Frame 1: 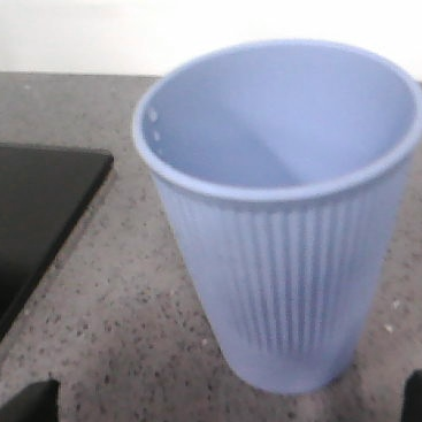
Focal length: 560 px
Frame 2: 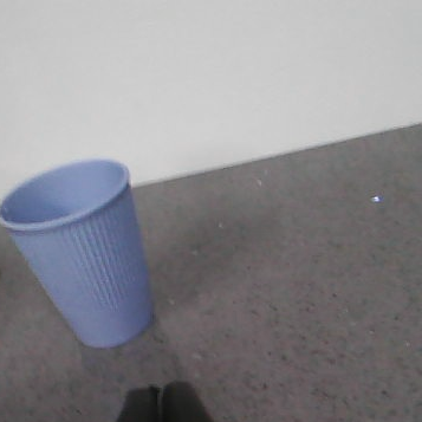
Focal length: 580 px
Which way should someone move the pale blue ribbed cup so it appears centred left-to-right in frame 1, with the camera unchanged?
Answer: left
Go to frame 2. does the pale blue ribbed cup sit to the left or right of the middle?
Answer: left
